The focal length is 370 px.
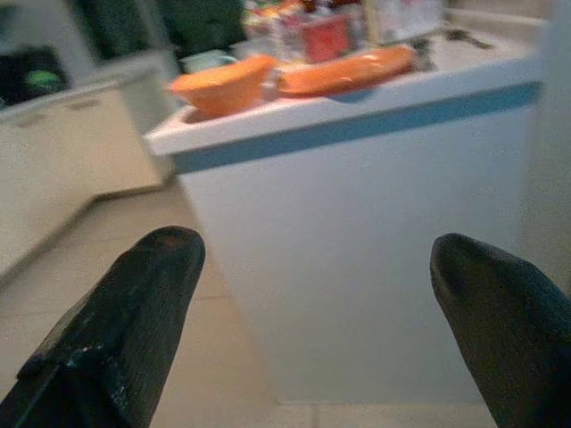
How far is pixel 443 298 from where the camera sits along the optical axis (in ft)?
0.315

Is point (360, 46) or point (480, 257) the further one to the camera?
point (360, 46)

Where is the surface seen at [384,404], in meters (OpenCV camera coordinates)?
(0.237, 0.474, 0.891)

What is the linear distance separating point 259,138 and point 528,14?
0.398 meters

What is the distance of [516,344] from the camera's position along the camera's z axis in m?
0.067

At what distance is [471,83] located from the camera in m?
0.479

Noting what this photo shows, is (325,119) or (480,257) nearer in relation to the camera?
(480,257)

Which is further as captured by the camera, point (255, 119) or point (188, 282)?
point (255, 119)

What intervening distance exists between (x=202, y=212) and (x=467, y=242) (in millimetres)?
607

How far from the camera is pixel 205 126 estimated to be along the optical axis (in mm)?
555

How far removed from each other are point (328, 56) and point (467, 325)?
79.7cm

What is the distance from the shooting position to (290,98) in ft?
1.824

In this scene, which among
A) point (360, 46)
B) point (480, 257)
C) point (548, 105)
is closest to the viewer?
point (480, 257)

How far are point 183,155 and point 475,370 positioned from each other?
0.581 meters

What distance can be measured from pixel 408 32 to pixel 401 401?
0.855 m

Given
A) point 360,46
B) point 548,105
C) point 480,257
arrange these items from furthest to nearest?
point 360,46 → point 548,105 → point 480,257

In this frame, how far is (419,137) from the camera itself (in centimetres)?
53.9

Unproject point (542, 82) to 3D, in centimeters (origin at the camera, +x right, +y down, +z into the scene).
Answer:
(33.0, -17.0, 47.0)

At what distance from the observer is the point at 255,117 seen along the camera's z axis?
539mm

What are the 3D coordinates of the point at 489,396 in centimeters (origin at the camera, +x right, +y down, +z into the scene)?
(4.3, 3.9, 7.7)

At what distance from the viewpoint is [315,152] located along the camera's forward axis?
0.573 m

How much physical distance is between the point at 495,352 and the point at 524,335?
1.1cm

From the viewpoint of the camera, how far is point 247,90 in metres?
0.558
